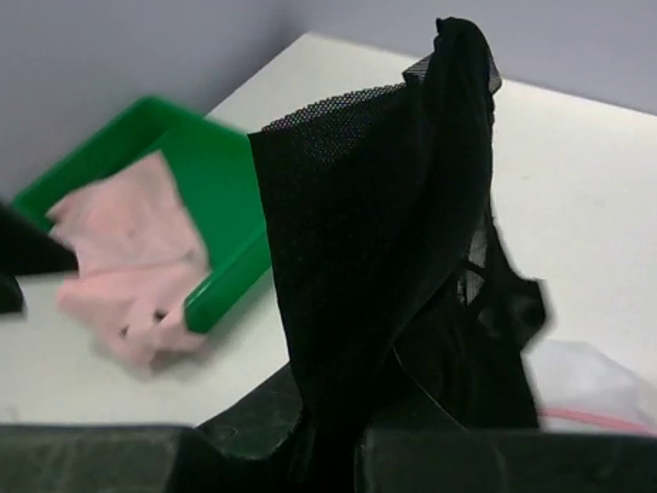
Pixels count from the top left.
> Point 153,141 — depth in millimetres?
approximately 852 millimetres
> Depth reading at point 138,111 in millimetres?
approximately 824 millimetres
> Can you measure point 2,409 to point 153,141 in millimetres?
approximately 414 millimetres
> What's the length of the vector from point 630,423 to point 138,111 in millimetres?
approximately 729 millimetres
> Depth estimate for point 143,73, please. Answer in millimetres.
approximately 829 millimetres
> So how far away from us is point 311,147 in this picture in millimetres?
approximately 90 millimetres
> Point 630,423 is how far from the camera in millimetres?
approximately 408 millimetres
